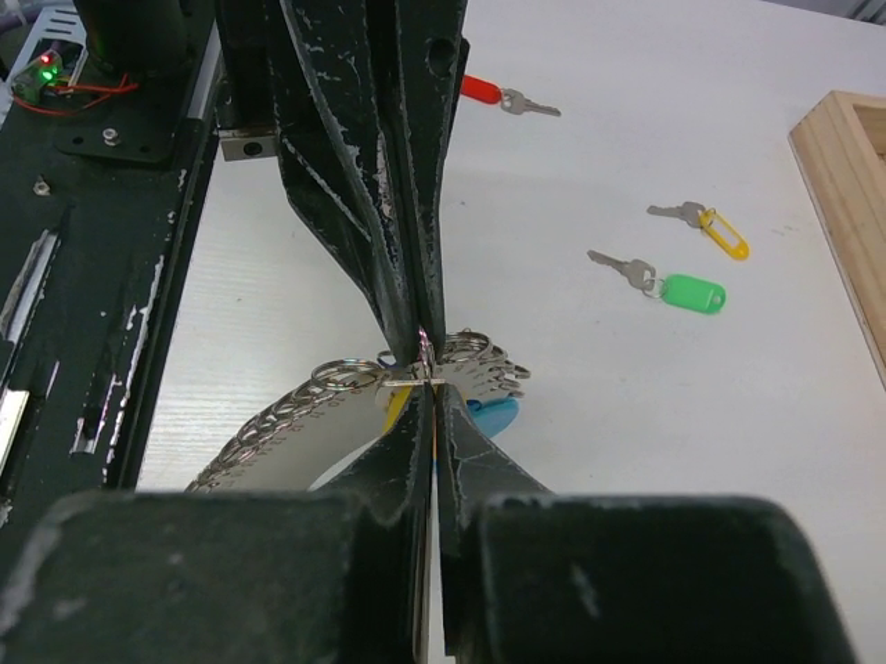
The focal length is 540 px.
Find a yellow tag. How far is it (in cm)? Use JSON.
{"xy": [721, 231], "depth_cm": 42.6}
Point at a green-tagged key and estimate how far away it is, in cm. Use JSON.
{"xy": [684, 291], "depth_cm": 38.2}
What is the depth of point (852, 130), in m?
0.435
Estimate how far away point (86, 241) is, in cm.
32.0
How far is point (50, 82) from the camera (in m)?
0.357
